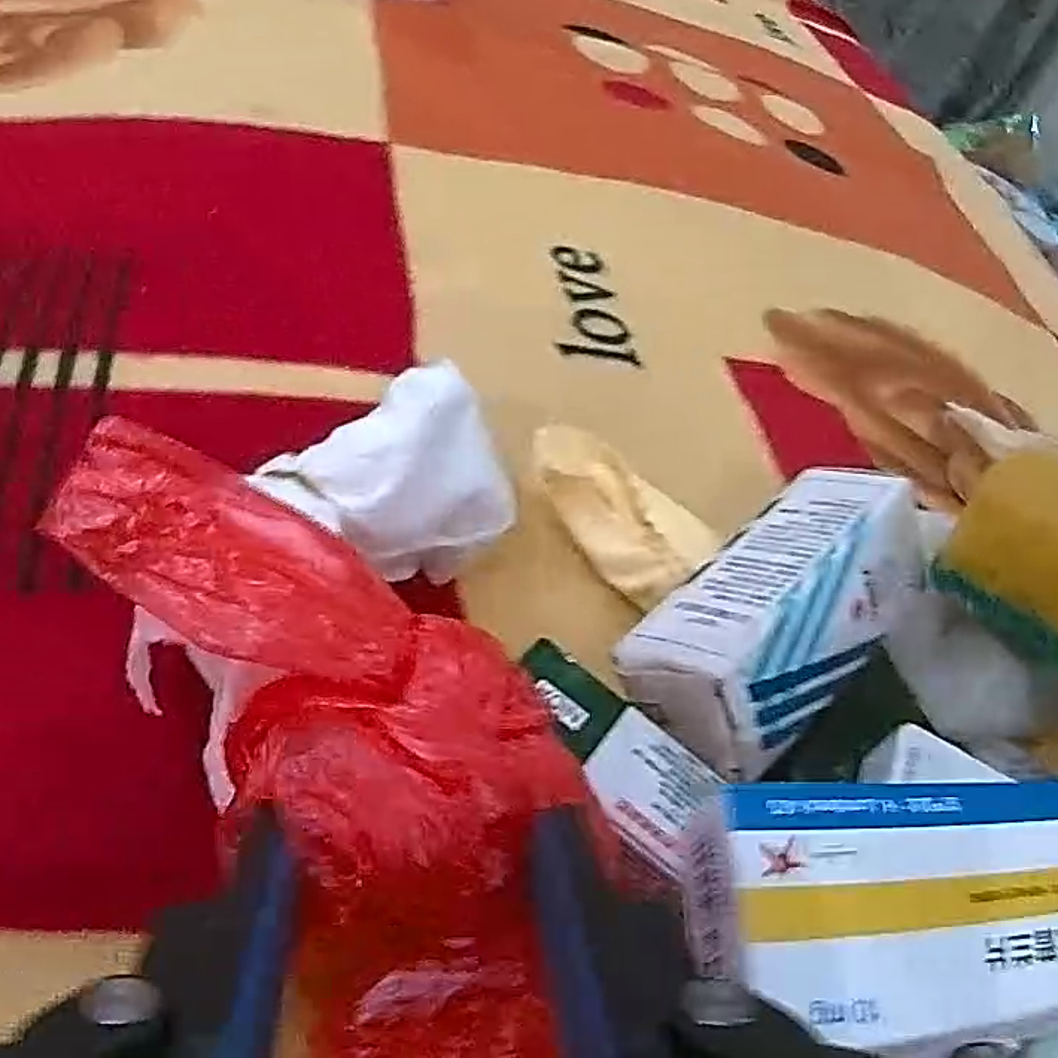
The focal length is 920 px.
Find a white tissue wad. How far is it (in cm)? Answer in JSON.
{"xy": [412, 476], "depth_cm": 16.0}
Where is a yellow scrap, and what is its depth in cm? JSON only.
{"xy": [616, 520], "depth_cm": 19.9}
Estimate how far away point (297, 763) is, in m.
0.116
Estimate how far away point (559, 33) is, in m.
0.391
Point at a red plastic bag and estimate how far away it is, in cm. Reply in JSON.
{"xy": [429, 774], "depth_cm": 11.6}
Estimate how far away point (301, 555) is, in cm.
13.4
